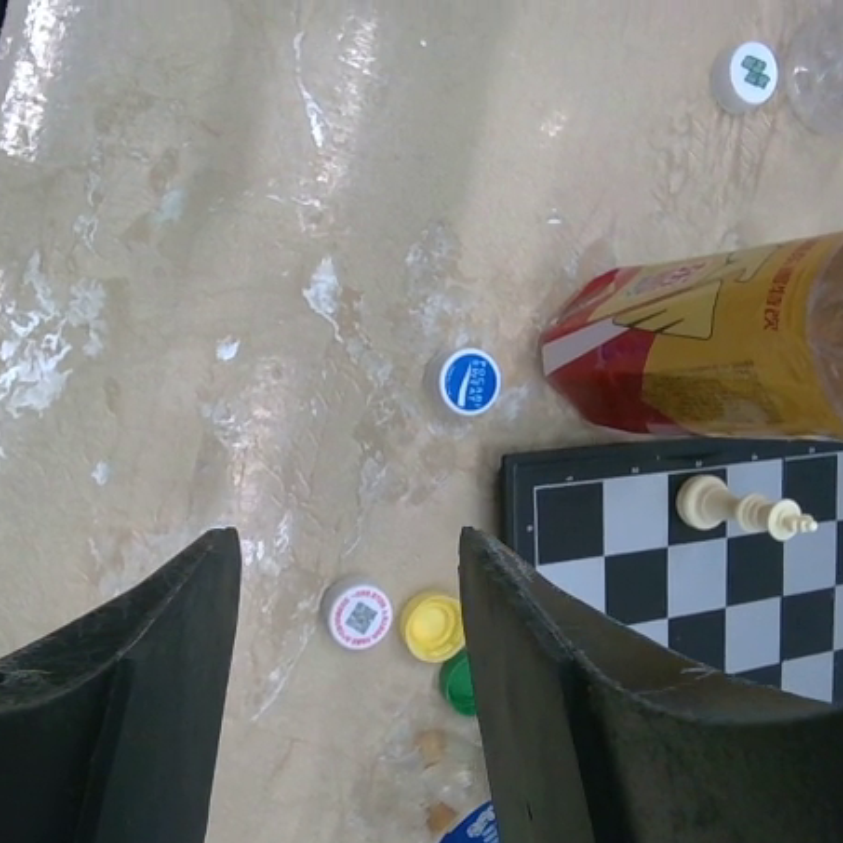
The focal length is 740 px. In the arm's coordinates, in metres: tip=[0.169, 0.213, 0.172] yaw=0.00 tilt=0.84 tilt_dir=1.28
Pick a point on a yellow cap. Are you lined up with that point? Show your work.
Yellow cap: pixel (434, 633)
Going straight down, the gripper lands at: (230, 469)
Gap right in the picture ~ 0.090 m
Gap up in the picture ~ -0.078 m
Picture right, in the arm's axes = (cos(yaw), sin(yaw)) = (cos(0.00), sin(0.00)) = (1.000, 0.000)
Picture up, in the arm's axes = (-sin(yaw), cos(yaw)) = (0.000, 1.000)
Move = gap right * picture right + gap up * picture up = 0.090 * (1.000, 0.000) + (-0.078) * (0.000, 1.000) = (0.090, -0.078) m
Goal = tip + move = (0.169, 0.213) + (0.090, -0.078) = (0.259, 0.135) m
Length of the move = sqrt(0.090**2 + (-0.078)**2) = 0.119 m
Lined up (within 0.02 m)? 0.119 >= 0.02, so no
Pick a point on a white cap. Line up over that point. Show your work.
White cap: pixel (743, 69)
Going straight down, the gripper lands at: (230, 469)
Gap right in the picture ~ 0.243 m
Gap up in the picture ~ 0.186 m
Picture right, in the arm's axes = (cos(yaw), sin(yaw)) = (cos(0.00), sin(0.00)) = (1.000, 0.000)
Picture up, in the arm's axes = (-sin(yaw), cos(yaw)) = (0.000, 1.000)
Move = gap right * picture right + gap up * picture up = 0.243 * (1.000, 0.000) + 0.186 * (0.000, 1.000) = (0.243, 0.186) m
Goal = tip + move = (0.169, 0.213) + (0.243, 0.186) = (0.412, 0.399) m
Length of the move = sqrt(0.243**2 + 0.186**2) = 0.306 m
Lined up before the move (within 0.02 m)? 0.306 >= 0.02, so no
